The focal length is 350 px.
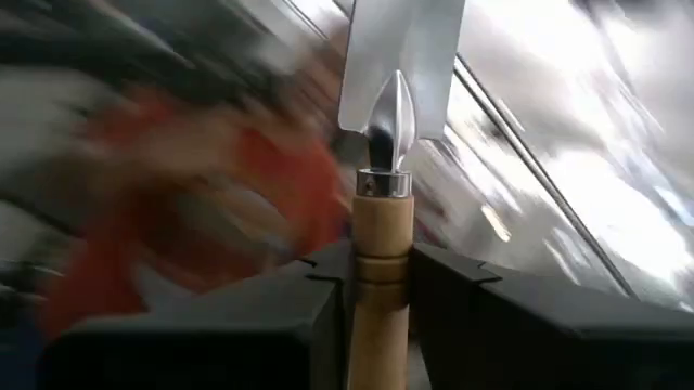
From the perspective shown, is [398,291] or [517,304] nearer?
[517,304]

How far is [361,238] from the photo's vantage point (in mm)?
90

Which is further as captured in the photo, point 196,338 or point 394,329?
point 394,329

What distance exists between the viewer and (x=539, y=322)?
0.046m

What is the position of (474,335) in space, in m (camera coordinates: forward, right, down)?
(0.062, 0.022, 0.025)

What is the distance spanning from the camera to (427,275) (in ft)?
0.264

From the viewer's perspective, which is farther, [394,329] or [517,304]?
[394,329]

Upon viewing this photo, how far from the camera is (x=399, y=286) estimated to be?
0.089 m

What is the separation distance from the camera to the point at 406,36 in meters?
0.097

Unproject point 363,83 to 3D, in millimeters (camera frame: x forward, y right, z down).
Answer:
(98, 4, -31)

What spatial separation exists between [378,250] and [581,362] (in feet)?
0.168

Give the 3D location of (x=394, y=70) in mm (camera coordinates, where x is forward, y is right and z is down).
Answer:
(98, 13, -35)

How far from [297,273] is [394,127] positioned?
1.97 inches

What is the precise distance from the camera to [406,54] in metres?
0.098

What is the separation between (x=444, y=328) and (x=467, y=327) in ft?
0.036

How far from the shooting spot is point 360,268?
88 mm

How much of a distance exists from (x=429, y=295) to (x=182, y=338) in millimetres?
57

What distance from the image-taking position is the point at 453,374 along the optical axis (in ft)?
0.231

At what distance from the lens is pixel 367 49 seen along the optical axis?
9.8 centimetres
